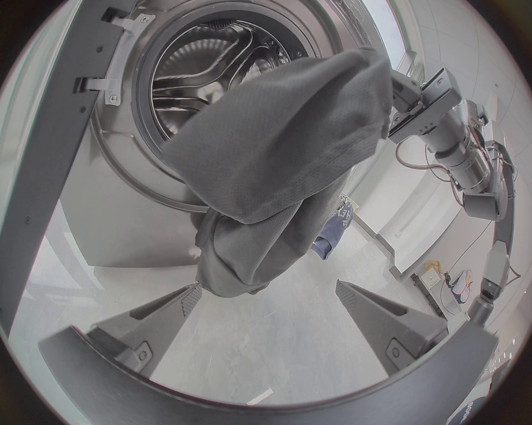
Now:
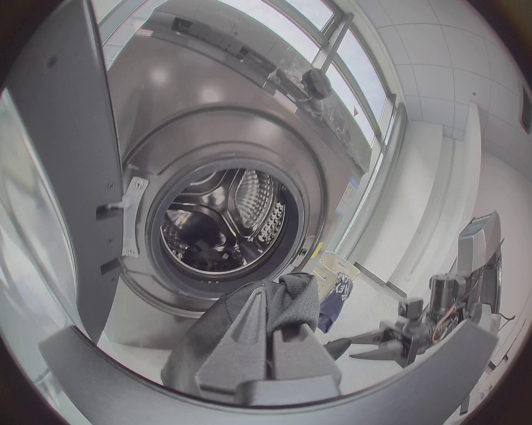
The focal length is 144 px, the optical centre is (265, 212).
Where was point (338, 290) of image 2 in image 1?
[340, 213]
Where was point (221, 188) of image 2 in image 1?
[220, 85]
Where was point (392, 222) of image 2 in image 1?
[393, 175]
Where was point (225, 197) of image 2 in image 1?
[225, 94]
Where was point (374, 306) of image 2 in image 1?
[365, 251]
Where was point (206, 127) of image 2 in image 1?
out of view
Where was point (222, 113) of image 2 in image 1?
out of view
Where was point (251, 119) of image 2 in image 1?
out of view
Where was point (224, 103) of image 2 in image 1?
out of view
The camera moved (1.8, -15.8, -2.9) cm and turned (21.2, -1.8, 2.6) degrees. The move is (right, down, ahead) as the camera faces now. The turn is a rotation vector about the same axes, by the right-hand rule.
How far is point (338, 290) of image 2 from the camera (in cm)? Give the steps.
Same point in image 1: (340, 213)
Lens distortion: too large to triangulate
Depth ≈ 57.7 cm
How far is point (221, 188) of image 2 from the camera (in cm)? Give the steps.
Same point in image 1: (220, 85)
Lens distortion: too large to triangulate
Depth ≈ 49.0 cm
